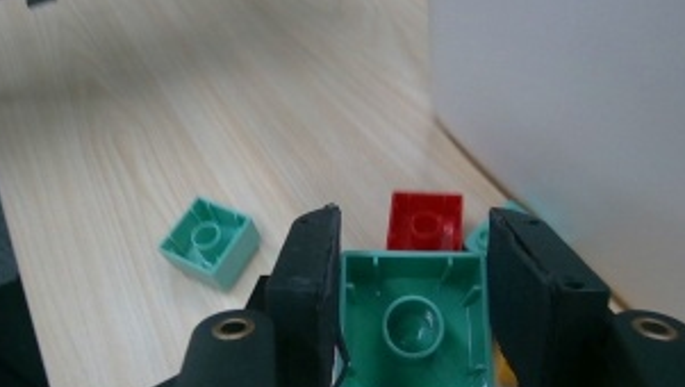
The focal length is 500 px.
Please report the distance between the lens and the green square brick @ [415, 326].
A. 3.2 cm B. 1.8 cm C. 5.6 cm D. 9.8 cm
D
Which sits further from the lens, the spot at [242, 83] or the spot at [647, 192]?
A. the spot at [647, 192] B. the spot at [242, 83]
B
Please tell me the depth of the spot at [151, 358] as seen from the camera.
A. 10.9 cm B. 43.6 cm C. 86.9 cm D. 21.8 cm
D
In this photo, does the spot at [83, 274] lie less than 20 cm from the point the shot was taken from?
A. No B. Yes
A
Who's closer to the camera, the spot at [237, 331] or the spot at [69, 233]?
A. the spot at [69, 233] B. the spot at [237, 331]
B
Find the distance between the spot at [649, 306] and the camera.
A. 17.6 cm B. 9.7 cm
A
